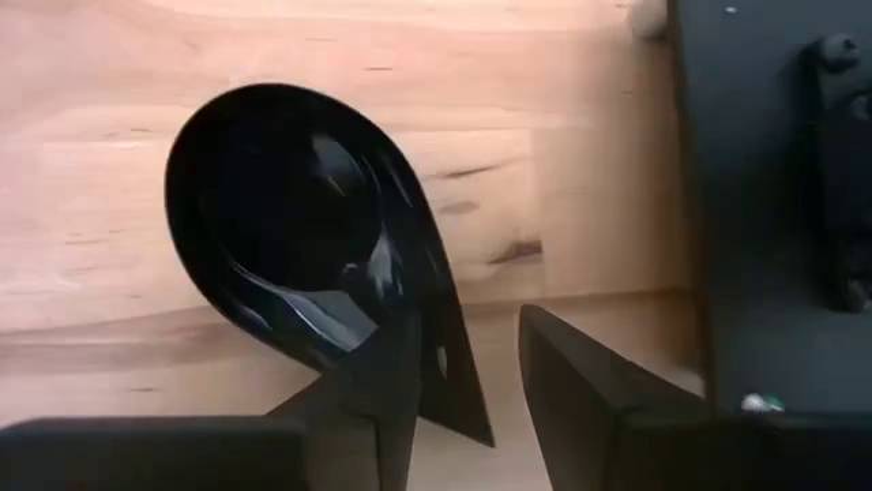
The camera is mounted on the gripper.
Along the hand's own axes, what displacement gets it to the glossy black teardrop mini plate located at (285, 205)?
Answer: left: 46 millimeters, up: 28 millimeters, forward: 8 millimeters
